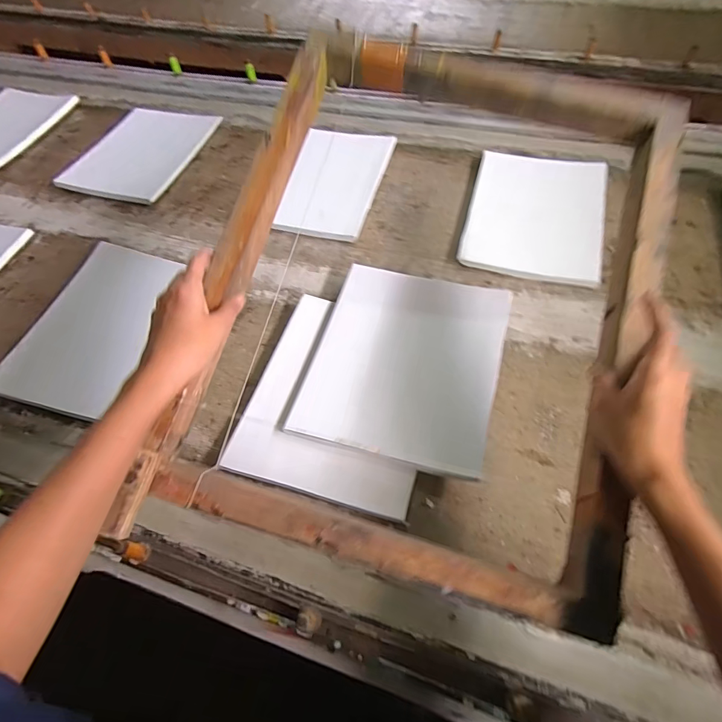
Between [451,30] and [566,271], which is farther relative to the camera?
[451,30]

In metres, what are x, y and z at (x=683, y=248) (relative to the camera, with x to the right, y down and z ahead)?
(0.485, -0.170, 0.618)

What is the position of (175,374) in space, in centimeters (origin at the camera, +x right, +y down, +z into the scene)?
(-14.2, 1.0, 31.5)

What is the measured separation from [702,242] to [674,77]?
615mm

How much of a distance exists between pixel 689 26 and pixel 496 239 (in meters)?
1.012

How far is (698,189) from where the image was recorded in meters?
0.668

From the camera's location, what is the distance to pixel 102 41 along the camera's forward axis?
4.215ft

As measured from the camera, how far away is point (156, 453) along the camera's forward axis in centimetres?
33.5

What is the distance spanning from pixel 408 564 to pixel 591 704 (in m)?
0.225

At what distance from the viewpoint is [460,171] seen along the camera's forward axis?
0.738 m

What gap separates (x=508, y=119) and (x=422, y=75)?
0.454 metres

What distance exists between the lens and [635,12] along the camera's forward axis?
108.8 cm

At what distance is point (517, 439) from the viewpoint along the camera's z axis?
1.603 ft

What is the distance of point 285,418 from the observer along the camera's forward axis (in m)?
0.496

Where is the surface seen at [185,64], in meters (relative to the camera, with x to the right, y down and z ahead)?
(-0.548, -0.923, 1.278)

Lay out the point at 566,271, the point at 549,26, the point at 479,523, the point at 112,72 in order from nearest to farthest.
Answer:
the point at 479,523
the point at 566,271
the point at 112,72
the point at 549,26

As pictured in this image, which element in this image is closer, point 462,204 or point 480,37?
point 462,204

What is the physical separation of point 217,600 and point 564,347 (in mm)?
502

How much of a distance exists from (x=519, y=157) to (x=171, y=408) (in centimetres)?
71.1

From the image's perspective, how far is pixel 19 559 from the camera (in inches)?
9.90

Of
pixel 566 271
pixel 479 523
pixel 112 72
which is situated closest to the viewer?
pixel 479 523

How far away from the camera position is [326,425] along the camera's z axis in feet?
1.623

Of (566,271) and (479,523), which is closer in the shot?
(479,523)
